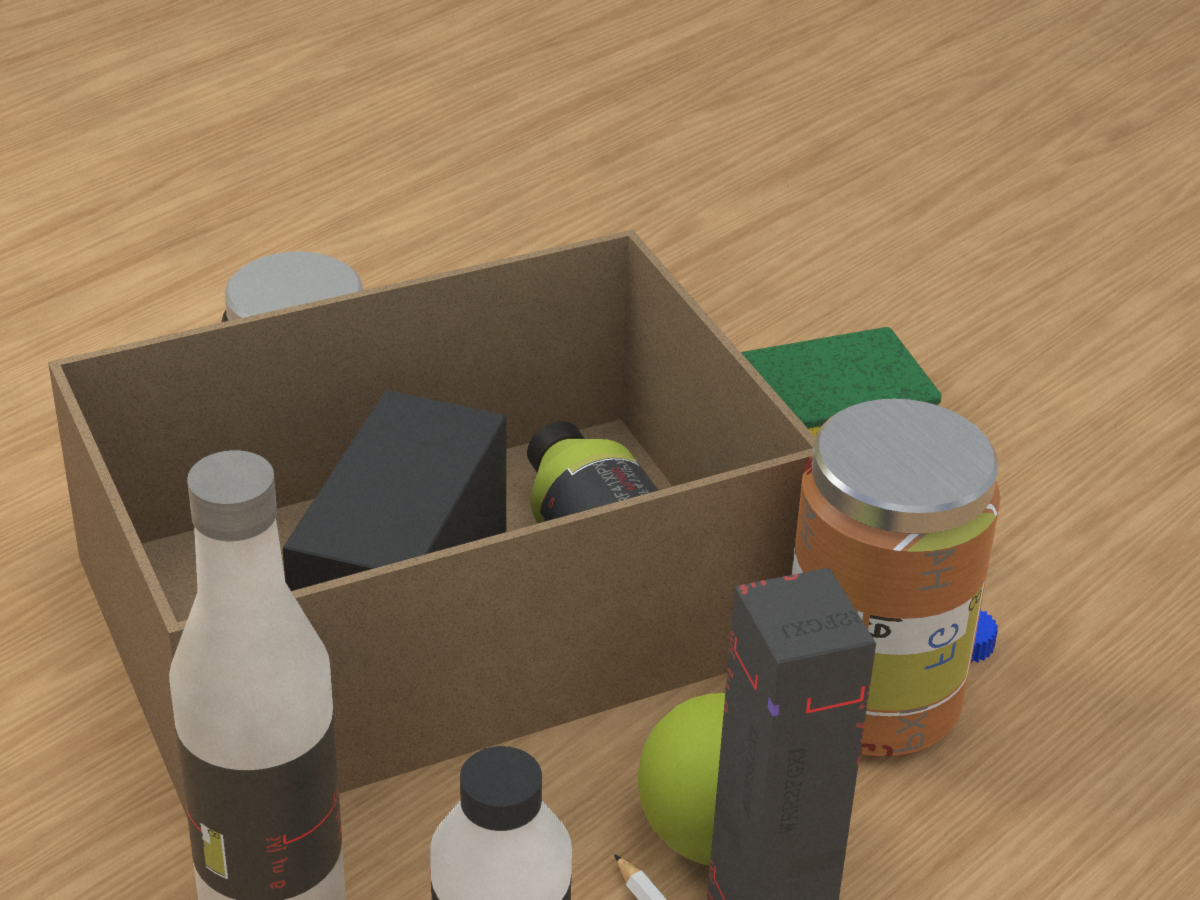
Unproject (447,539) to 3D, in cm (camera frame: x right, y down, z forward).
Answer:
(-6.9, 4.0, 96.6)

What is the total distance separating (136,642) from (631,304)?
1.044 ft

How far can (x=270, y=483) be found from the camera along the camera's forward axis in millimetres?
749

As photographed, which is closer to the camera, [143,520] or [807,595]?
[807,595]

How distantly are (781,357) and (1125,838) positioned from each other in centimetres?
33.6

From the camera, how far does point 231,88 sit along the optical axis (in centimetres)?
144.7

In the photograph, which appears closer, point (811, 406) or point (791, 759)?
point (791, 759)

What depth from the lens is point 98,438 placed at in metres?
1.022

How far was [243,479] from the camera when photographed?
29.54 inches

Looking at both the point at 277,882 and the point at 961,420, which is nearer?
the point at 277,882

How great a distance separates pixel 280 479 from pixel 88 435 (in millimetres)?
153

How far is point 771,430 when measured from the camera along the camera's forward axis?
991mm

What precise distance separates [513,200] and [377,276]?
0.119 meters

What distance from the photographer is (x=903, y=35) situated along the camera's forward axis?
5.042ft

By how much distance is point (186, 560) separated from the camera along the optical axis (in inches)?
41.78

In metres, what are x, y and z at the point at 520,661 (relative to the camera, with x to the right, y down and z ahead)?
(-0.035, 0.093, 0.947)

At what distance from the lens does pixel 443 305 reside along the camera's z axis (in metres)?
1.065
